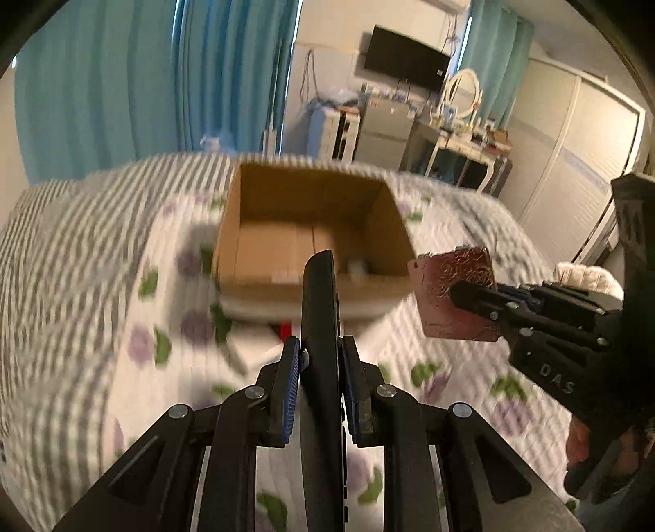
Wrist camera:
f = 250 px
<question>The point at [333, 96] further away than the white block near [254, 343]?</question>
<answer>yes</answer>
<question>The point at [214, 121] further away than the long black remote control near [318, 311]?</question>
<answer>yes</answer>
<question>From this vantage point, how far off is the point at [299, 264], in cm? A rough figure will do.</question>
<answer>36 centimetres</answer>
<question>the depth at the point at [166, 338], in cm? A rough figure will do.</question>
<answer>24 centimetres</answer>
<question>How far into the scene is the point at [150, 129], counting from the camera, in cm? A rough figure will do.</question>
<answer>116 centimetres</answer>
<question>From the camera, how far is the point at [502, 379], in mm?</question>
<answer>212 millimetres</answer>
